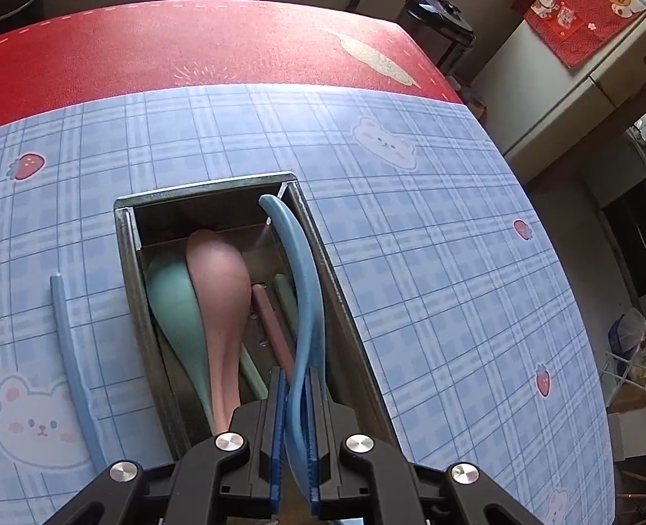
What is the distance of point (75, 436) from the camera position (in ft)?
0.39

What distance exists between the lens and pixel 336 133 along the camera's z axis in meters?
0.27

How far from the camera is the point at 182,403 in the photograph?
5.84 inches

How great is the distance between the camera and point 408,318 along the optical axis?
22.1 cm

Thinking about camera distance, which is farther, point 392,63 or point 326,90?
point 392,63

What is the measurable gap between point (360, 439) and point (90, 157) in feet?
0.75

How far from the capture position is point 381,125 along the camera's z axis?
0.993 ft

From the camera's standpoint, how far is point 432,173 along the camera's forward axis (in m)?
0.30

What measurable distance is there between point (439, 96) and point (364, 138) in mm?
182

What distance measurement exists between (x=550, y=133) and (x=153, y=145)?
1691 mm

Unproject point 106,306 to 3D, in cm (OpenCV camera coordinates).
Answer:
(-11.3, 2.2, 15.4)

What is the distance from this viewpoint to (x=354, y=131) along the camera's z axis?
28.4cm

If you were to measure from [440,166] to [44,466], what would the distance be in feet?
1.24

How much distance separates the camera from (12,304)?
0.13 meters

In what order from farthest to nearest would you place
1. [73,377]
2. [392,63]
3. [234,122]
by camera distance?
1. [392,63]
2. [234,122]
3. [73,377]

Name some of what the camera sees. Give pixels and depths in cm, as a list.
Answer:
- red mat (162, 51): 25.3 cm
- blue spoon (304, 302): 12.7 cm
- pink spoon (220, 296): 15.5 cm
- blue chopstick (72, 358): 13.5 cm
- blue checked tablecloth (435, 263): 25.1 cm
- mint-green spoon (170, 302): 15.1 cm

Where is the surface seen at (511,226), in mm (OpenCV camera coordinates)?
(197, -40, 319)

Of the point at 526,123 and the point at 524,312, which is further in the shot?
the point at 526,123
